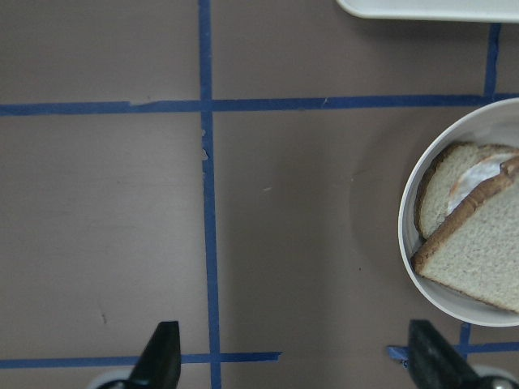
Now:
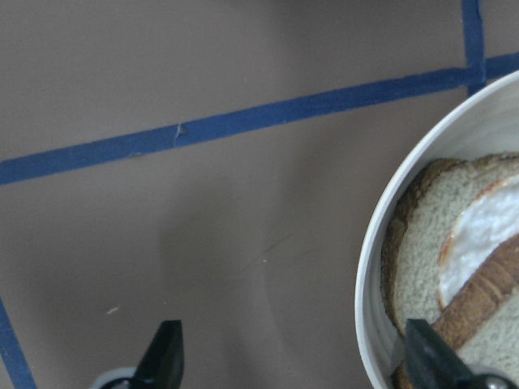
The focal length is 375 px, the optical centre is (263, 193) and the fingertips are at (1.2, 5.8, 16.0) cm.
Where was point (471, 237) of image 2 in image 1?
[469, 184]
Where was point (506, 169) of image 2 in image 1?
[495, 151]
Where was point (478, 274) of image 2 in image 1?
[468, 196]
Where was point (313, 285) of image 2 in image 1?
[375, 200]
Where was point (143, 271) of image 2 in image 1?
[287, 171]
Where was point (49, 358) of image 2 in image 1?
[227, 208]
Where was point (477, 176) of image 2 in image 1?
[478, 152]
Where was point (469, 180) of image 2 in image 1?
[473, 153]
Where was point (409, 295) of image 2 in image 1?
[429, 210]
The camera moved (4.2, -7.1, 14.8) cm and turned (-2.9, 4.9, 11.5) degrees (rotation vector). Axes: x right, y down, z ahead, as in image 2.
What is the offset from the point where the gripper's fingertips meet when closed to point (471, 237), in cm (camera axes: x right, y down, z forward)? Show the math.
Same point in image 1: (469, 184)
Lens distortion: small
With the camera's turn undone = (469, 184) rotated by (2.9, -4.9, -11.5) degrees = (423, 130)
Parallax in y = 130 − 237 = -107 px
Pixels from centre = 130 − 193 = -63 px
Depth = (focal length × move down − pixels from centre × move ahead) ÷ parallax = (375 × (-7.1) − (-63) × 14.8) ÷ (-107) = (-2662.5 − (-932.4)) ÷ (-107) = -1730.1 ÷ (-107) = 16.2 cm
Right of the camera = (x − centre x) × depth ÷ focal length = (471 − 263) × 16.2 ÷ 375 = 9.0 cm
Down from the camera = (y − centre y) × depth ÷ focal length = (237 − 193) × 16.2 ÷ 375 = 1.9 cm
Offset = (right, down, depth) − fingertips = (9.0, 1.9, 16.2) − (1.2, 5.8, 16.0) = (7.8, -3.9, 0.2) cm
Between the fingers? no
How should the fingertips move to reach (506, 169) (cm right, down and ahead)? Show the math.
Same point in image 1: (495, 151)
Lens distortion: small
With the camera's turn undone = (495, 151) rotated by (2.9, -4.9, -11.5) degrees = (441, 93)
Parallax in y = 93 − 169 = -76 px
Pixels from centre = 93 − 193 = -100 px
Depth = (focal length × move down − pixels from centre × move ahead) ÷ parallax = (375 × (-7.1) − (-100) × 14.8) ÷ (-76) = (-2662.5 − (-1480)) ÷ (-76) = -1182.5 ÷ (-76) = 15.6 cm
Right of the camera = (x − centre x) × depth ÷ focal length = (506 − 263) × 15.6 ÷ 375 = 10.1 cm
Down from the camera = (y − centre y) × depth ÷ focal length = (169 − 193) × 15.6 ÷ 375 = -1.0 cm
Offset = (right, down, depth) − fingertips = (10.1, -1.0, 15.6) − (1.2, 5.8, 16.0) = (8.9, -6.8, -0.4) cm
Between the fingers? no
